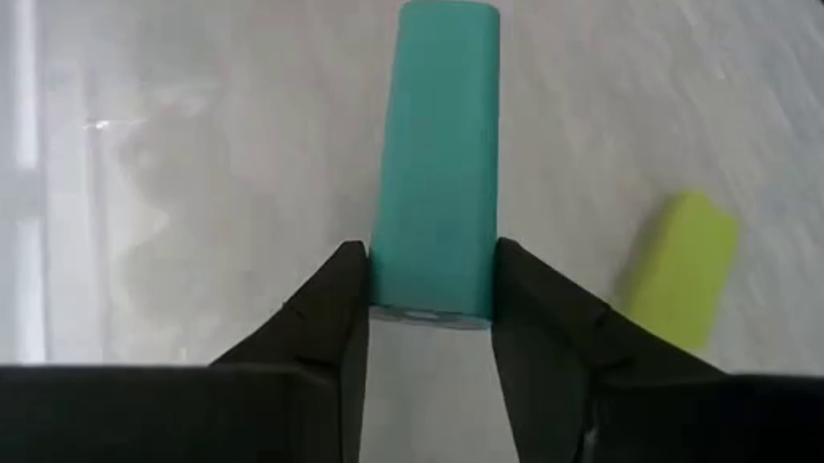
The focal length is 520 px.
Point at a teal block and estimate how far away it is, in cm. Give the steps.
Position in the image: (435, 228)
Edge pixels: (381, 156), (496, 163)
Apparent size = sqrt((496 - 381)^2 + (163 - 156)^2) = 115 px
Physical size: about 2.2 cm
Depth = focal length * physical size / apparent size = 520 * 2.2 / 115 = 9.9 cm
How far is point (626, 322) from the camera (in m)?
0.069
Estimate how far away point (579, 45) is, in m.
0.212
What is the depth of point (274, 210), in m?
0.150
